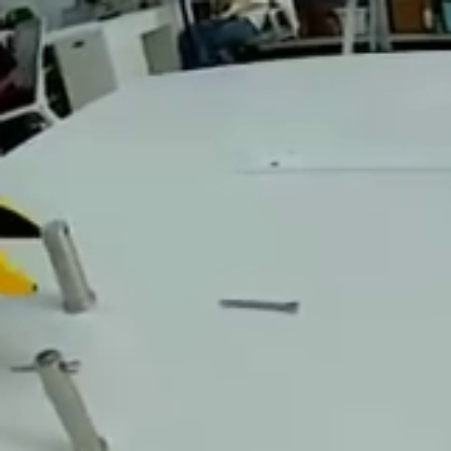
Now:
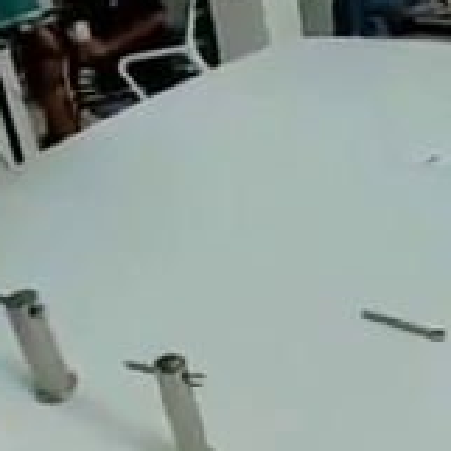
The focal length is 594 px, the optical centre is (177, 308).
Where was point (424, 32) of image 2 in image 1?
[269, 56]
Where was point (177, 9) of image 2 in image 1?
[26, 69]
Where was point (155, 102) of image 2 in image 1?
[10, 156]
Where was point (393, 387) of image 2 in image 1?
[262, 356]
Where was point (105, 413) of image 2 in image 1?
out of view
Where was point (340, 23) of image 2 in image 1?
[186, 60]
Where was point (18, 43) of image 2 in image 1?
out of view
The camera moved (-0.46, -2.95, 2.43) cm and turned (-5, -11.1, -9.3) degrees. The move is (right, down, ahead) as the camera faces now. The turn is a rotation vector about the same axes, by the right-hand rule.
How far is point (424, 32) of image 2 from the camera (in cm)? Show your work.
Same point in image 1: (269, 56)
Lens distortion: too large to triangulate
Depth ≈ 394.5 cm
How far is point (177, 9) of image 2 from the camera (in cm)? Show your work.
Same point in image 1: (26, 69)
Lens distortion: too large to triangulate
Depth ≈ 217.8 cm
